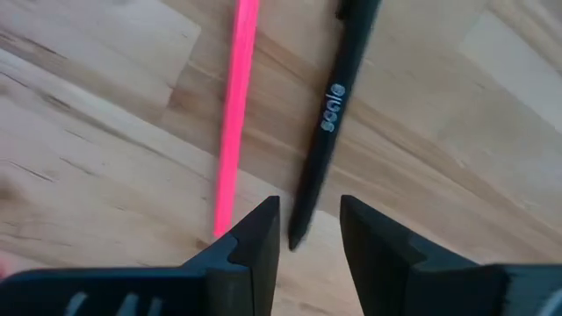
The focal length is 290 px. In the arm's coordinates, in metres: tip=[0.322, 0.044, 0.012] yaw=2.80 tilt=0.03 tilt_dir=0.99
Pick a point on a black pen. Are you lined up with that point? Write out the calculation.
Black pen: pixel (325, 132)
Going straight down, the gripper lands at: (310, 184)
Gap right in the picture ≈ 0.005 m
Gap up in the picture ≈ 0.025 m
Picture right, in the arm's axes = (cos(yaw), sin(yaw)) = (cos(2.80), sin(2.80)) = (-0.942, 0.335)
Picture up, in the arm's axes = (-sin(yaw), cos(yaw)) = (-0.335, -0.942)
Move = gap right × picture right + gap up × picture up = 0.005 × (-0.942, 0.335) + 0.025 × (-0.335, -0.942) = (-0.013, -0.022) m
Goal = tip + move = (0.322, 0.044) + (-0.013, -0.022) = (0.309, 0.022) m
Length of the move = √((-0.013)² + (-0.022)²) = 0.026 m
Lined up (within 0.02 m)? 0.026 ≥ 0.02, so no
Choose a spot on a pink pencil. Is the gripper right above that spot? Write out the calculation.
Pink pencil: pixel (234, 114)
Going straight down, the gripper lands at: (310, 184)
Gap right in the picture ≈ -0.032 m
Gap up in the picture ≈ 0.032 m
Picture right, in the arm's axes = (cos(yaw), sin(yaw)) = (cos(2.80), sin(2.80)) = (-0.942, 0.335)
Picture up, in the arm's axes = (-sin(yaw), cos(yaw)) = (-0.335, -0.942)
Move = gap right × picture right + gap up × picture up = -0.032 × (-0.942, 0.335) + 0.032 × (-0.335, -0.942) = (0.019, -0.041) m
Goal = tip + move = (0.322, 0.044) + (0.019, -0.041) = (0.341, 0.003) m
Length of the move = √(0.019² + (-0.041)²) = 0.045 m
Lined up (within 0.02 m)? 0.045 ≥ 0.02, so no
